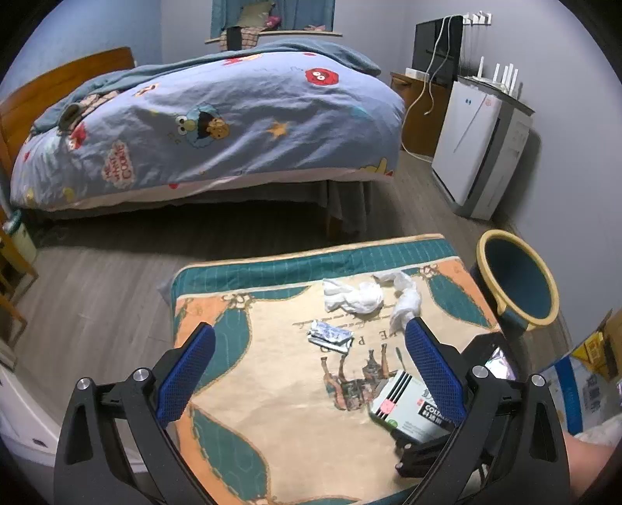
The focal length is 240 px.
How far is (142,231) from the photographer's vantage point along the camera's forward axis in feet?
2.48

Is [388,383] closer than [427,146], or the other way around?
[388,383]

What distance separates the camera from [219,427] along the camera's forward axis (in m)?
0.22

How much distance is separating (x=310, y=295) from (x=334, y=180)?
292mm

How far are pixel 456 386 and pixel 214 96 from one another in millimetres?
650

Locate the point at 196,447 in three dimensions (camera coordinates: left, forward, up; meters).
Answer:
(0.137, 0.192, -0.228)

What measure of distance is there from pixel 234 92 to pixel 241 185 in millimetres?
238

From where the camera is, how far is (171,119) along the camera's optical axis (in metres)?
0.46

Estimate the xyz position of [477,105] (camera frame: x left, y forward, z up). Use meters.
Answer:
(-0.663, 0.634, 0.604)

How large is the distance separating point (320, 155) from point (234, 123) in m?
0.22

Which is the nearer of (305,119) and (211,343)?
(211,343)

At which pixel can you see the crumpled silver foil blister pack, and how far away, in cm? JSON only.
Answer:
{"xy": [330, 336], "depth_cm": 30.6}

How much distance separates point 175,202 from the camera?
640 millimetres

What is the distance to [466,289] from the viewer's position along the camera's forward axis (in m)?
0.36

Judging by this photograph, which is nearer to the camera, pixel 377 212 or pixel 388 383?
pixel 388 383

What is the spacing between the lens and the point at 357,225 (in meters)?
0.72

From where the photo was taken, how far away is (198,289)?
346 millimetres

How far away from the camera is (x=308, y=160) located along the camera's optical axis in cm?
48.7
